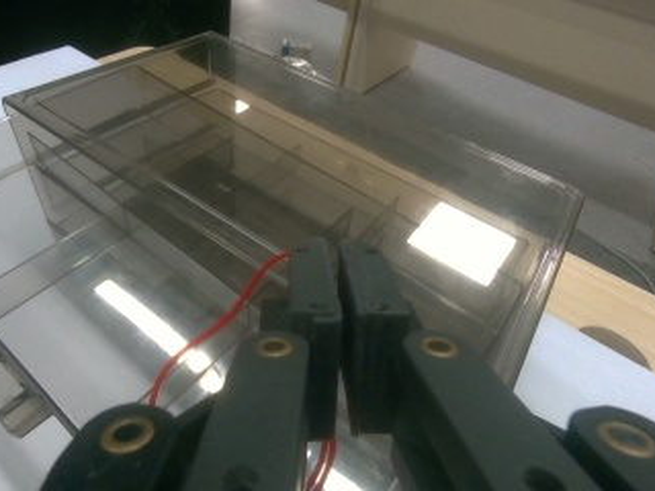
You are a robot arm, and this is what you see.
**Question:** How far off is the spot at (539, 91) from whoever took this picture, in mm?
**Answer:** 2126

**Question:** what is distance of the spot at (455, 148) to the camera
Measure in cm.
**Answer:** 22.3

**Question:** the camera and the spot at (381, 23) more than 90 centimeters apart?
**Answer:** Yep.

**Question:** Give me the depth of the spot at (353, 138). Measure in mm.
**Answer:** 235

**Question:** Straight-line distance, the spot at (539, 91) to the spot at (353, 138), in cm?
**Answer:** 222.0

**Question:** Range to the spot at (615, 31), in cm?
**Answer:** 122.2

